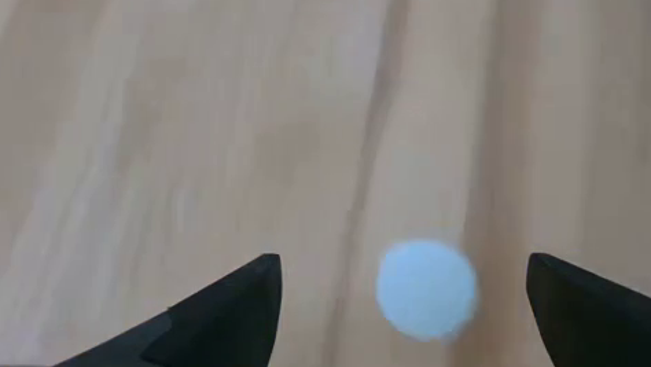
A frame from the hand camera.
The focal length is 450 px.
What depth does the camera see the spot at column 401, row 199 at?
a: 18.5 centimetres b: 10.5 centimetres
a
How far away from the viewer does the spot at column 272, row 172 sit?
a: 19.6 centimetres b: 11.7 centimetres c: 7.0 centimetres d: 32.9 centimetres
a
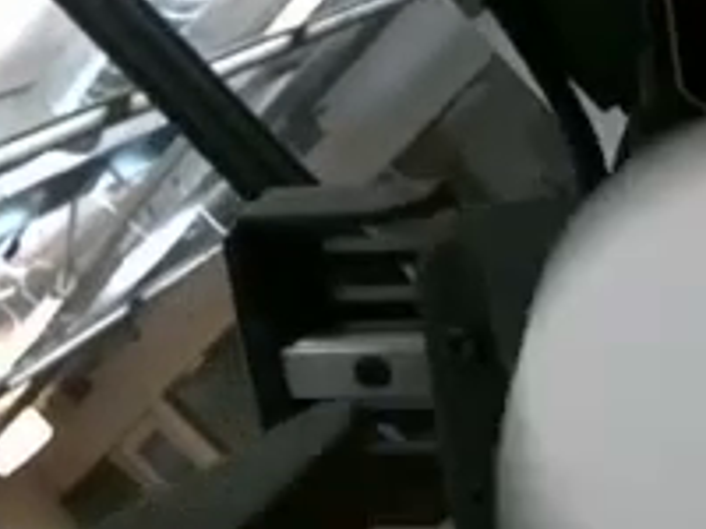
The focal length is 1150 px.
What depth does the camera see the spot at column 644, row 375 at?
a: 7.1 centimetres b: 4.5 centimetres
a
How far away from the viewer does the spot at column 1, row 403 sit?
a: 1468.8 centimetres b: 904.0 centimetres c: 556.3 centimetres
c
